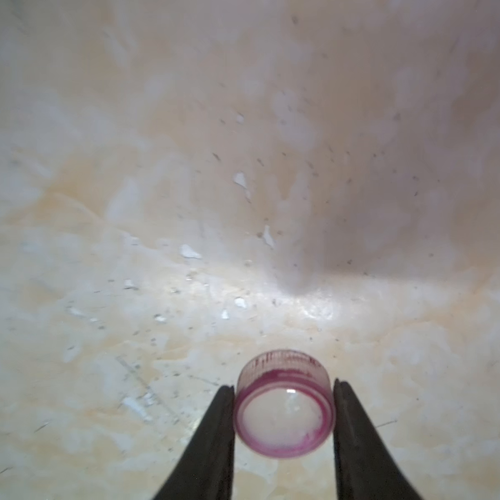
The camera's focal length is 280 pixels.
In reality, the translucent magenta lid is 30 mm wide.
